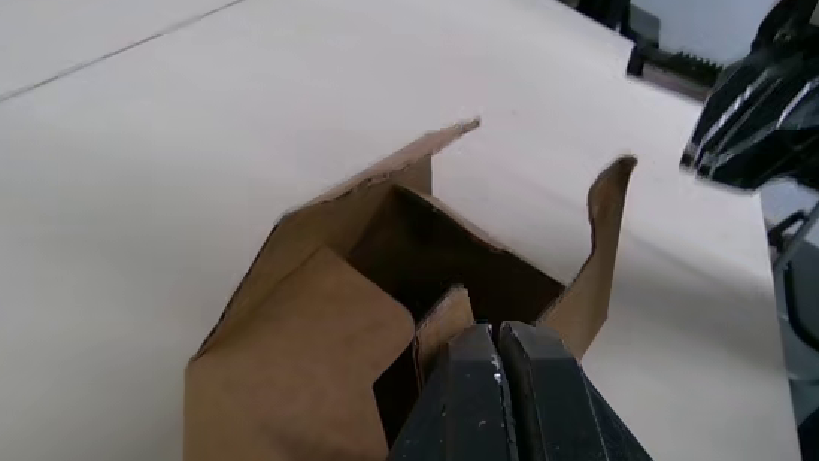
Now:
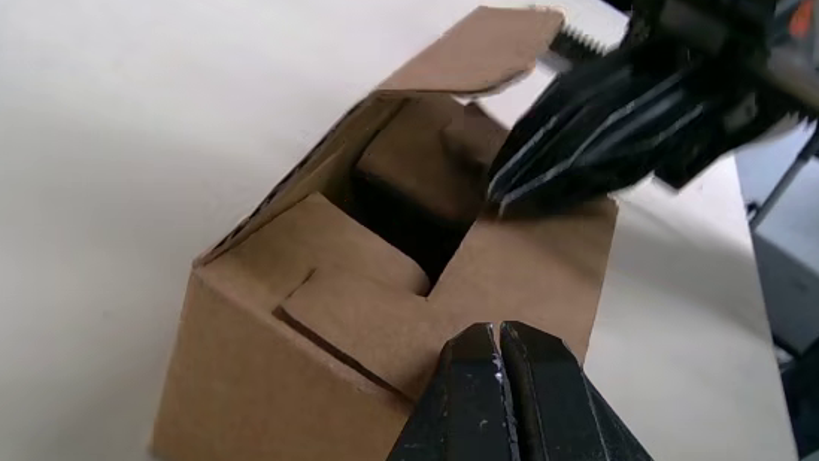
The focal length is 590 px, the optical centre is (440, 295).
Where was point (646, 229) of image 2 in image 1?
[658, 267]
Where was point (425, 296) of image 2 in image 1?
hidden
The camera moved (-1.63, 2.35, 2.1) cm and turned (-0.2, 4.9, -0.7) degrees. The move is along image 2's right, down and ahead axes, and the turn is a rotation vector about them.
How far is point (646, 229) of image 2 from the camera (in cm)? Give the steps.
In image 1: (658, 267)
Lens distortion: small
Without the rotation = (658, 267) rotated by (0.2, -4.9, 0.7) degrees = (603, 268)
Shift in x = 603 - 646 = -43 px
Pixels from centre = 603 - 440 = 163 px
Depth = (focal length * move right - pixels from centre * move ahead) / shift = (590 * (-1.63) - 163 * 2.1) / (-43) = (-961.7 - 342.3) / (-43) = -1304 / (-43) = 30.3 cm
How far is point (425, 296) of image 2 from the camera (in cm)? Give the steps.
In image 1: hidden, so can't triangulate
Depth by eye ≈ 11.3 cm
